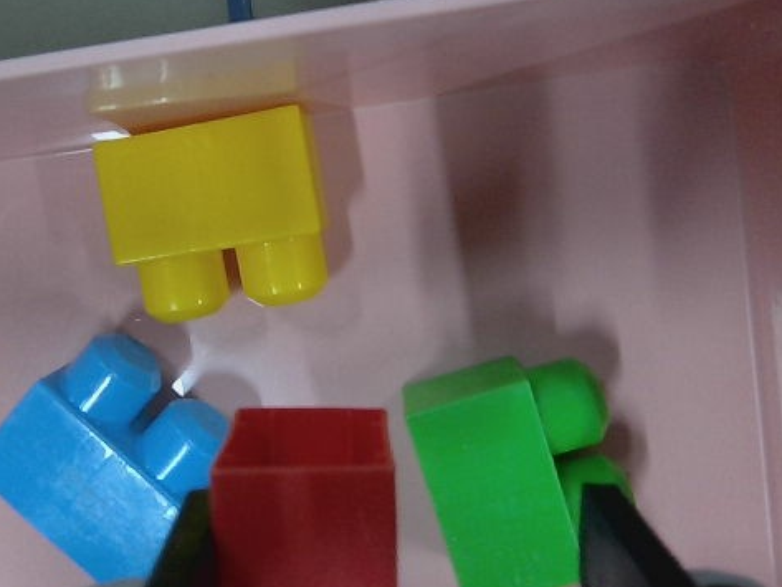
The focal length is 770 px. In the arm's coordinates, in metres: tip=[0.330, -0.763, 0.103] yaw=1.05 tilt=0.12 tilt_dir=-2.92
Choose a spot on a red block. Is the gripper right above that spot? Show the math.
Red block: at (301, 477)
Where the gripper would land: (400, 518)
Error right in the image: about -0.018 m
Error up in the image: about 0.014 m
Image right, in the arm's axes = (cos(yaw), sin(yaw)) = (cos(1.05), sin(1.05)) = (0.498, 0.867)
Image up, in the arm's axes = (-sin(yaw), cos(yaw)) = (-0.867, 0.498)
Move = error right * image right + error up * image up = -0.018 * (0.498, 0.867) + 0.014 * (-0.867, 0.498) = (-0.021, -0.009) m
Target = tip + move = (0.330, -0.763) + (-0.021, -0.009) = (0.309, -0.772) m
Distance to move = sqrt((-0.021)^2 + (-0.009)^2) = 0.023 m
Lined up (within 0.02 m)? 0.023 >= 0.02, so no
